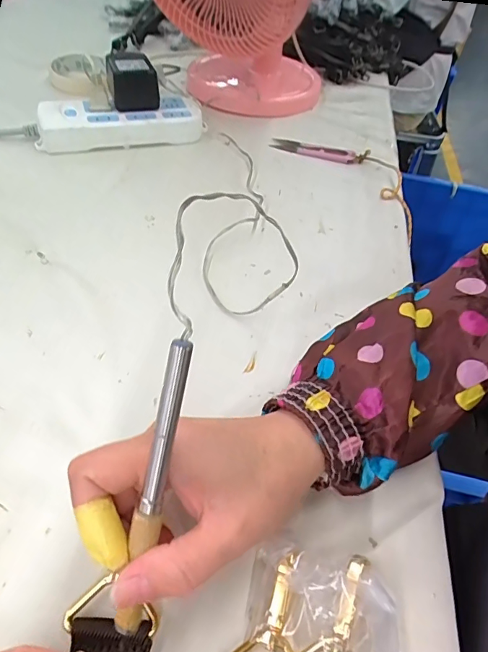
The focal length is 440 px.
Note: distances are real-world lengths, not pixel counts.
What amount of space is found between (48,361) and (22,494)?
0.303 ft

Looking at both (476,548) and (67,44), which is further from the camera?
(67,44)

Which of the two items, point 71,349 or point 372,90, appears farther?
point 372,90

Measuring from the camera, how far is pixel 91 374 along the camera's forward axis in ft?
0.994

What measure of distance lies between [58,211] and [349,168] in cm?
32.8

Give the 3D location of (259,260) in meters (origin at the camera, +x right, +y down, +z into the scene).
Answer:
(0.014, -0.059, 0.398)

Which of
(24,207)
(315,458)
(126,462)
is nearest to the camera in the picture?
(126,462)

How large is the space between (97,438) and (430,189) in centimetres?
110.5

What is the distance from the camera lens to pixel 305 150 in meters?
0.545

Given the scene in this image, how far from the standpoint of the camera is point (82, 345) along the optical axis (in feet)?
1.041

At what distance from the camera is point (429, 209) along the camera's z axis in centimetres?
114.7

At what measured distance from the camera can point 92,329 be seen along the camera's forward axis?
32.8 cm

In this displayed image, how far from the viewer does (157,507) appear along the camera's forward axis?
18.0 centimetres

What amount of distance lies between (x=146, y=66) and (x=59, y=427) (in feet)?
1.377

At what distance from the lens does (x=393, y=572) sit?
0.233 metres

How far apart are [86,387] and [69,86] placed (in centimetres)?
49.0

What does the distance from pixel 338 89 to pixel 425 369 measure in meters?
0.596

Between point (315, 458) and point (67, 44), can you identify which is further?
point (67, 44)

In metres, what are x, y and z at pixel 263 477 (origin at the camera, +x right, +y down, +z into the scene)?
(0.009, 0.068, 0.199)

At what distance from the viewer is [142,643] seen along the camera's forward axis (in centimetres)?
20.1

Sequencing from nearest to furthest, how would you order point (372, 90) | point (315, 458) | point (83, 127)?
point (315, 458)
point (83, 127)
point (372, 90)

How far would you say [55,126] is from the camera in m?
0.485

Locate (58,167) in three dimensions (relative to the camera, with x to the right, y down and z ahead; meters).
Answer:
(-0.198, -0.169, 0.475)
